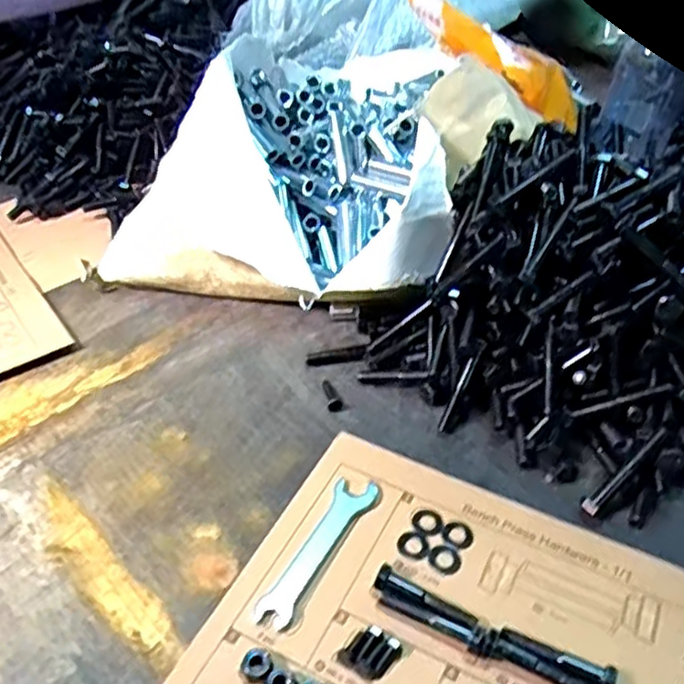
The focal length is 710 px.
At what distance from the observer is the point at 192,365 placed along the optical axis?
1.844 ft

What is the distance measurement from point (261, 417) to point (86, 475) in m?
0.13

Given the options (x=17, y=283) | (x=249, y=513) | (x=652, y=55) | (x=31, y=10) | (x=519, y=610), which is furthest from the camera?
(x=31, y=10)

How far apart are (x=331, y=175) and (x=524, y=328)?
0.800ft

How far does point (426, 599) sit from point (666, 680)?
0.13 m

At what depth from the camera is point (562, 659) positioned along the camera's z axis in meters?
0.37

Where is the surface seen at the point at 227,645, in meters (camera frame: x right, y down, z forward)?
(-0.062, 0.165, 0.386)

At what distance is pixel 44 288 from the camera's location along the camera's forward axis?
25.01 inches

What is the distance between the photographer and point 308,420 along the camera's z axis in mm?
519

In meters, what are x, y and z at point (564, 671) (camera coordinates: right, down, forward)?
(0.116, 0.172, 0.370)

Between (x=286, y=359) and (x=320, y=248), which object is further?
(x=320, y=248)

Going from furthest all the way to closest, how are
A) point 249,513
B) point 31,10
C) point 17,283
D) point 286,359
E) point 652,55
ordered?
1. point 31,10
2. point 652,55
3. point 17,283
4. point 286,359
5. point 249,513

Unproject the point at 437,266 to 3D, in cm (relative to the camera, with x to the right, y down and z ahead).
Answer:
(7.2, -5.7, 53.8)

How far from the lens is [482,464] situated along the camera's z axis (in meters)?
0.49

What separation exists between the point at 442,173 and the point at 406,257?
0.07 m

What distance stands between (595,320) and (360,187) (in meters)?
0.25

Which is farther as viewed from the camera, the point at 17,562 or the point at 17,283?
the point at 17,283

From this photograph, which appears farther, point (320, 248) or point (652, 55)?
point (652, 55)

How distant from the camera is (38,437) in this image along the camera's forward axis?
0.50 m

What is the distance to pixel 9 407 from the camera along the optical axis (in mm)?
524

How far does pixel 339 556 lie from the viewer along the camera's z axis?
0.43 m

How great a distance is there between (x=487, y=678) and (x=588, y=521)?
5.13 inches

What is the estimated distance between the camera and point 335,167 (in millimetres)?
642
